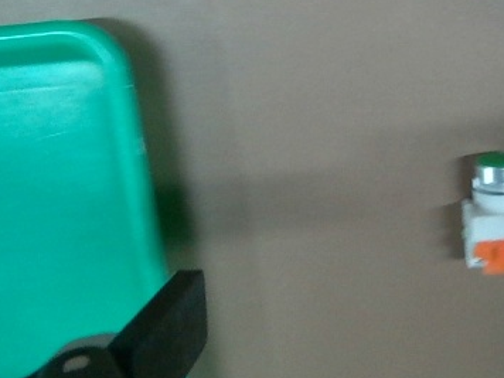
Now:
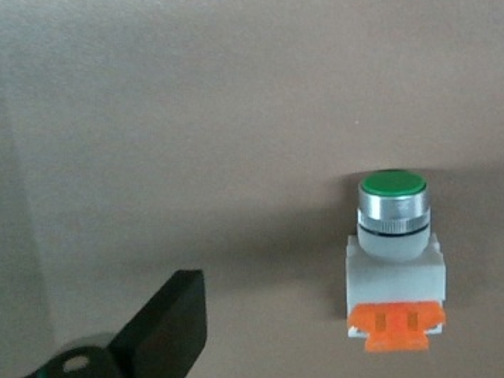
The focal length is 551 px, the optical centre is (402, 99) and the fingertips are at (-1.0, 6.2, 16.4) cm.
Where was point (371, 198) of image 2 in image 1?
[484, 169]
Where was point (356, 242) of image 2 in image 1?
[471, 201]
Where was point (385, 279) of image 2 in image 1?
[495, 224]
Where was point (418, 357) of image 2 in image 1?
out of view
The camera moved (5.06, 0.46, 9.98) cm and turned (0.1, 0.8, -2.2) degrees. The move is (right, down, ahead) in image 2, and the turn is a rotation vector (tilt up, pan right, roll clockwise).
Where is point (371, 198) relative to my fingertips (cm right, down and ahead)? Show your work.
Match in image 1: (484, 169)
Lens distortion: small
Corrected for the turn = (484, 169) rotated by (-0.1, -0.8, 2.2) degrees = (473, 173)
Parallax in x = 473 − 371 = 102 px
Pixels from centre = 473 − 402 = 71 px
Depth = (focal length × move right − pixels from centre × move ahead) / parallax = (551 × 5.06 − 71 × 9.98) / 102 = (2788.06 − 708.58) / 102 = 2079.48 / 102 = 20.4 cm
Right of the camera = (x − centre x) × depth / focal length = (371 − 402) × 20.4 / 551 = -1.1 cm
Down from the camera = (y − centre y) × depth / focal length = (198 − 99) × 20.4 / 551 = 3.7 cm
Offset = (right, down, depth) − fingertips = (-1.1, 3.7, 20.4) − (-1.0, 6.2, 16.4) = (-0.1, -2.5, 4.0) cm
Would closing now pinch that exact spot? no
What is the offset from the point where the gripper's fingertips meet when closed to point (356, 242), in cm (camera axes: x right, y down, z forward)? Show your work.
Match in image 1: (471, 201)
Lens distortion: small
Corrected for the turn = (471, 201) rotated by (-0.1, -0.8, 2.2) degrees = (459, 204)
Parallax in x = 459 − 356 = 103 px
Pixels from centre = 459 − 402 = 57 px
Depth = (focal length × move right − pixels from centre × move ahead) / parallax = (551 × 5.06 − 57 × 9.98) / 103 = (2788.06 − 568.86) / 103 = 2219.2 / 103 = 21.5 cm
Right of the camera = (x − centre x) × depth / focal length = (356 − 402) × 21.5 / 551 = -1.8 cm
Down from the camera = (y − centre y) × depth / focal length = (242 − 99) × 21.5 / 551 = 5.6 cm
Offset = (right, down, depth) − fingertips = (-1.8, 5.6, 21.5) − (-1.0, 6.2, 16.4) = (-0.8, -0.6, 5.1) cm
Would closing now pinch that exact spot? no
